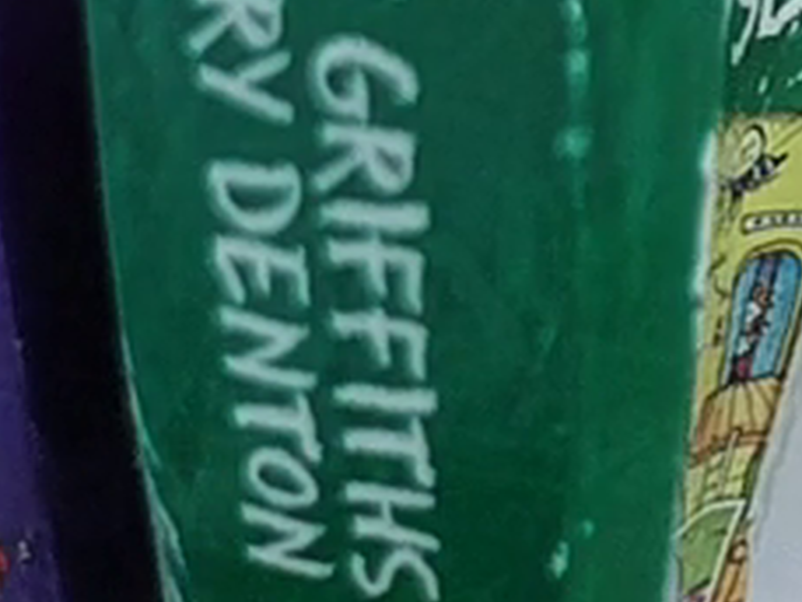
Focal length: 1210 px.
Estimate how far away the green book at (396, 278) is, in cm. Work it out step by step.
True size: about 2.8 cm
Edge pixels: (113, 278), (702, 278)
Size in the image = 702 - 113 = 589 px
Distance = focal length * true size / size in the image = 1210 * 2.8 / 589 = 5.8 cm
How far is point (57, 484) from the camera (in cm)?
7.4
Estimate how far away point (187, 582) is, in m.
0.061
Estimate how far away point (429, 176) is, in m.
0.051
